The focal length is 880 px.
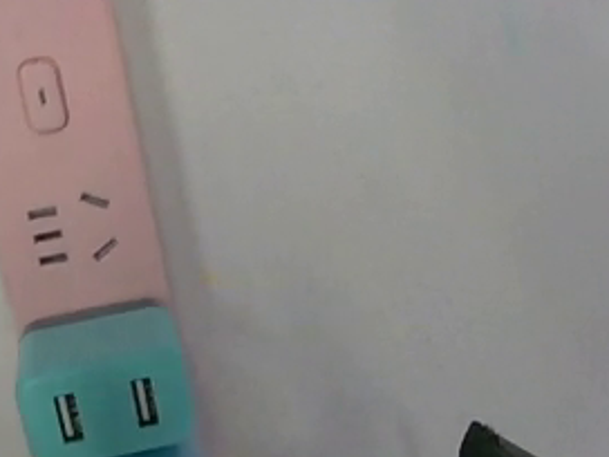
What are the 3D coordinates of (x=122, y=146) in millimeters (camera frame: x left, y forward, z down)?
(48, 232, -21)

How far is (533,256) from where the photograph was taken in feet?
0.985

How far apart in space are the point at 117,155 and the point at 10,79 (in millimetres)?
33

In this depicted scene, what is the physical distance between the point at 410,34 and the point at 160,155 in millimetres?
83

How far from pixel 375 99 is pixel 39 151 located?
103mm

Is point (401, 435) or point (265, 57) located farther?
point (401, 435)

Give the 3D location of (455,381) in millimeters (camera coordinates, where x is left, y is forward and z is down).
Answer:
(-52, 302, 53)

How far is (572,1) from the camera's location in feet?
0.936

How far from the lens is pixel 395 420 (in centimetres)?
29.9

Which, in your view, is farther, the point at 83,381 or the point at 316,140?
the point at 316,140

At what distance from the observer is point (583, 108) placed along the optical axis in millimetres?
294

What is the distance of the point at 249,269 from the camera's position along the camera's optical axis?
275 millimetres

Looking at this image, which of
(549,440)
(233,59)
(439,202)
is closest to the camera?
(233,59)

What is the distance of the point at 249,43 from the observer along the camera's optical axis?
0.859 feet

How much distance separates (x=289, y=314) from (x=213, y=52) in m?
0.084

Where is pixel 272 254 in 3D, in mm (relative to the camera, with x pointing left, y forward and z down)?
(10, 276, 8)

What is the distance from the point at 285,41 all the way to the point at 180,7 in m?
0.032

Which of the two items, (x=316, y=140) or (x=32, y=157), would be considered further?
(x=316, y=140)

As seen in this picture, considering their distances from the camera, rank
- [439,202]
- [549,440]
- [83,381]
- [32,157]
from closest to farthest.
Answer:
1. [83,381]
2. [32,157]
3. [439,202]
4. [549,440]

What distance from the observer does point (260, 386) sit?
284mm

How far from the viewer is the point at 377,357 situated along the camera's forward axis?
0.293 meters

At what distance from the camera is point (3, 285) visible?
0.231 meters

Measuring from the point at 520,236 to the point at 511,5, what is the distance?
72 mm
